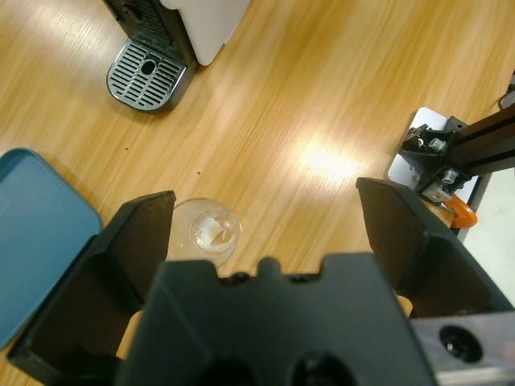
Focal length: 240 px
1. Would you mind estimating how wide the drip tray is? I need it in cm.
The drip tray measures 8.2 centimetres across.
